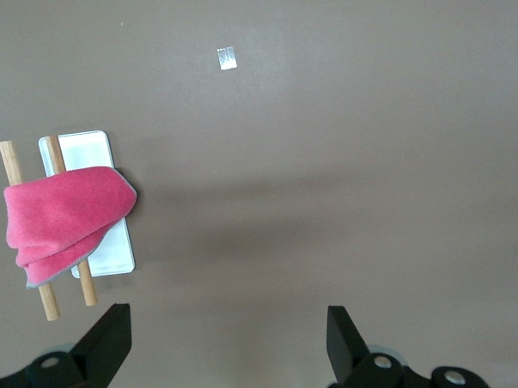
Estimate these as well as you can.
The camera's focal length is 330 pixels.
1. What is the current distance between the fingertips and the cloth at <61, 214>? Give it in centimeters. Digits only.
34.5
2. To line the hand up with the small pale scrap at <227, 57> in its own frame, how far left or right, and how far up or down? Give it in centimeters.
left by 2.7, then up by 22.4
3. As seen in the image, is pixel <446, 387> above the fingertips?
no
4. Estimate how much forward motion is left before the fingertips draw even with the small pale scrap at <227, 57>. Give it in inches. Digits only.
14.0
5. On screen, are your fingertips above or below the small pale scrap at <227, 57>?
below
